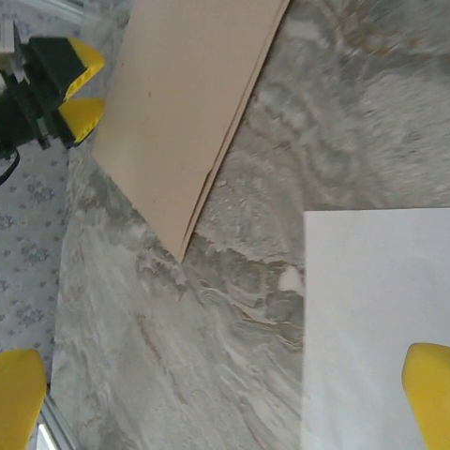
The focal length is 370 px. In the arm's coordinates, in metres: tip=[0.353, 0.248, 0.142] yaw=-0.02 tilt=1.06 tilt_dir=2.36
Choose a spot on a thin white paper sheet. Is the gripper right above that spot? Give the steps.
Thin white paper sheet: pixel (399, 278)
Spot straight below the gripper: (434, 332)
Offset right in the picture: about -0.011 m
Offset up in the picture: about 0.025 m
Picture right, in the arm's axes = (cos(yaw), sin(yaw)) = (cos(-0.02), sin(-0.02)) = (1.000, -0.020)
Picture up, in the arm's axes = (-sin(yaw), cos(yaw)) = (0.020, 1.000)
Move = offset right * picture right + offset up * picture up = -0.011 * (1.000, -0.020) + 0.025 * (0.020, 1.000) = (-0.010, 0.025) m
Target = tip + move = (0.353, 0.248) + (-0.010, 0.025) = (0.343, 0.273) m
Distance to move = sqrt((-0.010)^2 + 0.025^2) = 0.027 m
Lined up (within 0.02 m)? 0.027 >= 0.02, so no
